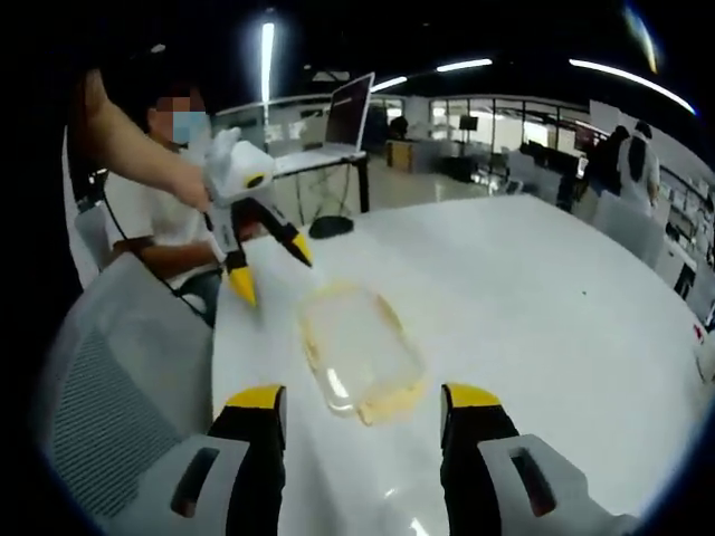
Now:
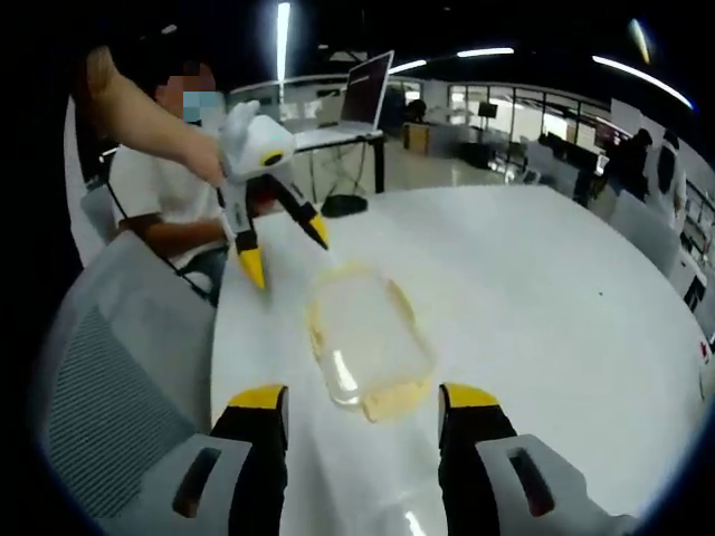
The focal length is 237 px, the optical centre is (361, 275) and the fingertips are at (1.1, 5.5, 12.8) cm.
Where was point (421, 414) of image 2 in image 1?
[415, 417]
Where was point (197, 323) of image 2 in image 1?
[195, 342]
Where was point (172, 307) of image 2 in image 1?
[172, 327]
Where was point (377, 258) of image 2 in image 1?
[363, 276]
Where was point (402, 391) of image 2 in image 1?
[394, 396]
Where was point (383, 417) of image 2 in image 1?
[378, 420]
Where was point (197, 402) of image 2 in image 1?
[197, 421]
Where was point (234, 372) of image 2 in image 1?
[231, 384]
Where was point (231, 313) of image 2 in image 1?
[227, 331]
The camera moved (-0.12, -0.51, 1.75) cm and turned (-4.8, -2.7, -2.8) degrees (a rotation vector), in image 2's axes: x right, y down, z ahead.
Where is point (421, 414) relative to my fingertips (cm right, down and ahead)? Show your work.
Same point in image 1: (415, 417)
Lens distortion: noticeable, but triangulation still works here
With the camera's turn undone = (415, 417) rotated by (4.8, 2.7, 2.8) degrees = (418, 395)
Parallax in y = 395 - 414 = -19 px
Pixels from centre = 395 - 275 = 120 px
Depth = (focal length * move down - pixels from centre * move ahead) / parallax = (237 * (-0.51) - 120 * 1.75) / (-19) = (-120.87 - 210) / (-19) = -330.87 / (-19) = 17.4 cm
Right of the camera ≈ 5.1 cm
Down from the camera ≈ 12.0 cm
Offset = (right, down, depth) - fingertips = (5.1, 12.0, 17.4) - (1.1, 5.5, 12.8) = (4.0, 6.5, 4.6) cm
Between the fingers? no
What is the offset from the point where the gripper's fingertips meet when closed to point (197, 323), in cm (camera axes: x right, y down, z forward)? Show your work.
Same point in image 1: (195, 342)
Lens distortion: too large to triangulate
Depth ≈ 24.4 cm
Right of the camera ≈ -20.9 cm
Down from the camera ≈ 6.1 cm
Offset = (right, down, depth) - fingertips = (-20.9, 6.1, 24.4) - (1.1, 5.5, 12.8) = (-22.0, 0.6, 11.6) cm
Between the fingers? no
